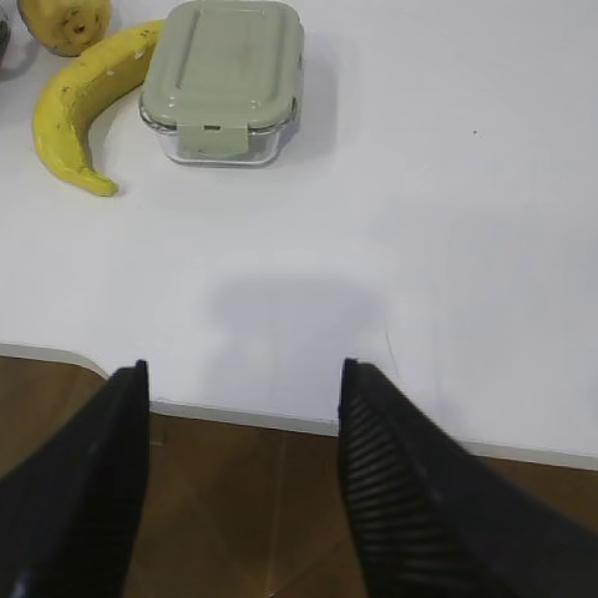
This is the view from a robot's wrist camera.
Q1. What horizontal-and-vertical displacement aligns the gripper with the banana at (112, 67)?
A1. left by 91 millimetres; up by 24 millimetres

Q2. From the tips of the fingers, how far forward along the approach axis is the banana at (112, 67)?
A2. around 396 millimetres

